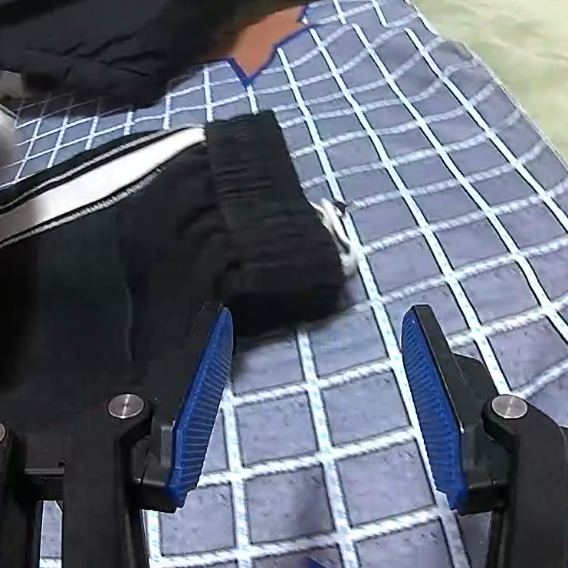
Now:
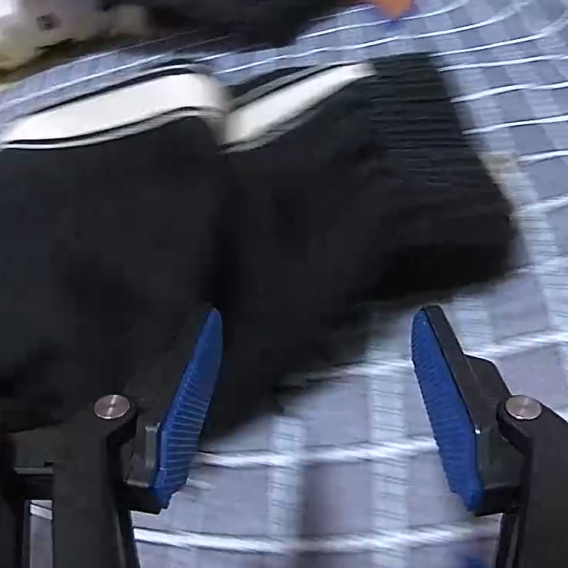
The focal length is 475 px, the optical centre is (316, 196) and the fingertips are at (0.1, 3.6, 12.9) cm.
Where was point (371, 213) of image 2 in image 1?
[207, 268]
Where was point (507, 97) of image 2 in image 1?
[349, 145]
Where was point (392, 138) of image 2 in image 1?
[227, 196]
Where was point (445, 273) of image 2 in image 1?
[281, 316]
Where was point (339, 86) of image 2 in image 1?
[179, 149]
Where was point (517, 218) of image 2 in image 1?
[354, 258]
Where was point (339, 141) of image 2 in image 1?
[177, 203]
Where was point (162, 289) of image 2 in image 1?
[36, 346]
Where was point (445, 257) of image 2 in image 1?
[273, 304]
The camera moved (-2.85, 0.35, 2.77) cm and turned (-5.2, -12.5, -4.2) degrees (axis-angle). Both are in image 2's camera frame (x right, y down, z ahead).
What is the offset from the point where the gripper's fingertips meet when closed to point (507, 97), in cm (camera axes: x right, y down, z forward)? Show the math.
Match in image 1: (349, 145)
Lens distortion: too large to triangulate
Estimated depth ≈ 31.8 cm
Right of the camera ≈ 13.7 cm
Down from the camera ≈ -7.1 cm
From the fingertips = (right, down, depth) - fingertips = (13.7, -7.1, 31.8) - (0.1, 3.6, 12.9) = (13.6, -10.7, 18.9) cm
Is that point where the fingertips would close? no
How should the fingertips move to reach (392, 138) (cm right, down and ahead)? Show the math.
Match in image 1: (227, 196)
Lens distortion: small
Corrected for the turn = (227, 196) rotated by (5.2, 12.5, 4.2) degrees = (333, 150)
Shift in x = 333 - 392 = -59 px
Pixels from centre = 333 - 316 = 17 px
Depth = (focal length * move right - pixels from centre * move ahead) / shift = (475 * (-2.85) - 17 * 2.77) / (-59) = (-1353.75 - 47.09) / (-59) = -1400.84 / (-59) = 23.7 cm
Right of the camera = (x - centre x) * depth / focal length = (392 - 316) * 23.7 / 475 = 3.8 cm
Down from the camera = (y - centre y) * depth / focal length = (138 - 196) * 23.7 / 475 = -2.9 cm
From the fingertips = (right, down, depth) - fingertips = (3.8, -2.9, 23.7) - (0.1, 3.6, 12.9) = (3.7, -6.5, 10.8) cm
Is that point where the fingertips would close? no
